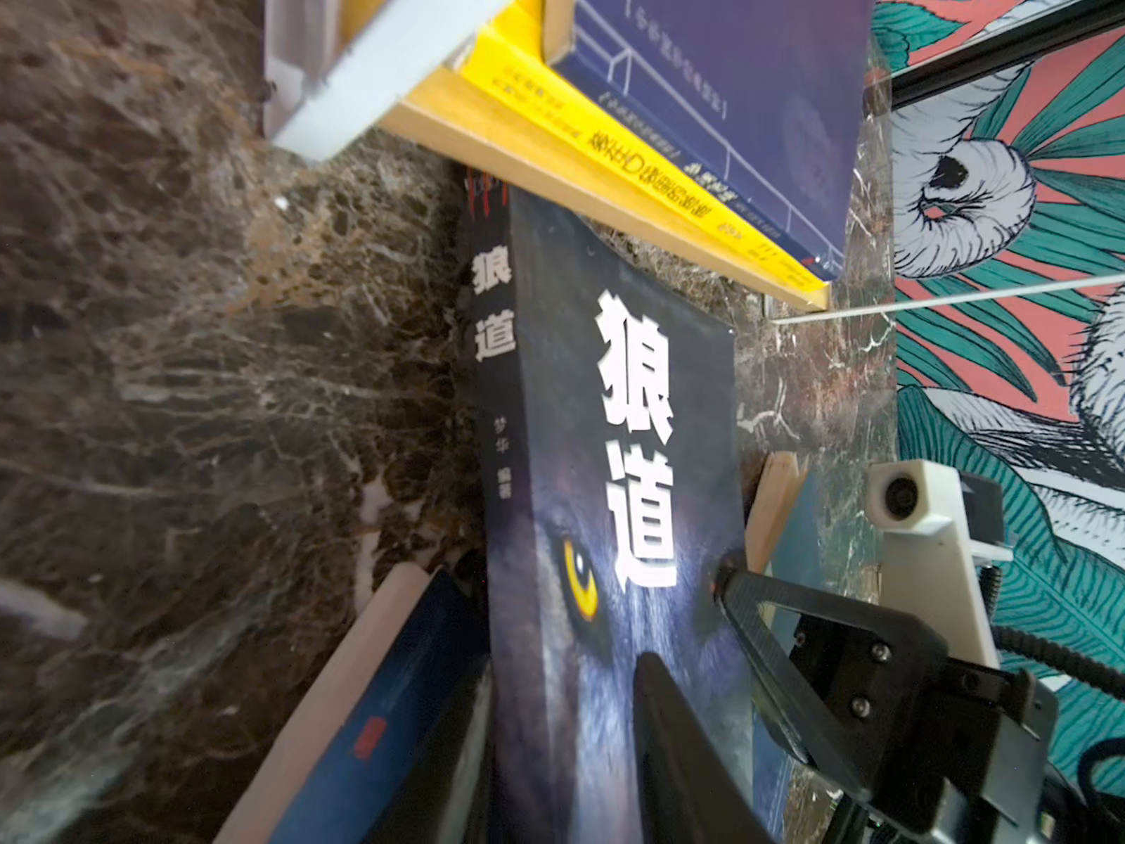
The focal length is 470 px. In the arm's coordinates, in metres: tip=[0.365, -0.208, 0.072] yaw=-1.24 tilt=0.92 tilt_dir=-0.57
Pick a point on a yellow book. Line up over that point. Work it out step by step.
Yellow book: at (507, 68)
Where the gripper would land: (531, 668)
Offset right in the picture: about -0.007 m
Offset up in the picture: about 0.117 m
Picture right, in the arm's axes = (cos(yaw), sin(yaw)) = (cos(-1.24), sin(-1.24)) = (0.325, -0.946)
Picture up, in the arm's axes = (-sin(yaw), cos(yaw)) = (0.946, 0.325)
Move = offset right * picture right + offset up * picture up = -0.007 * (0.325, -0.946) + 0.117 * (0.946, 0.325) = (0.108, 0.045) m
Target = tip + move = (0.365, -0.208) + (0.108, 0.045) = (0.473, -0.163) m
Distance to move = sqrt(0.108^2 + 0.045^2) = 0.117 m
Lined up already (within 0.02 m)? 0.117 >= 0.02, so no
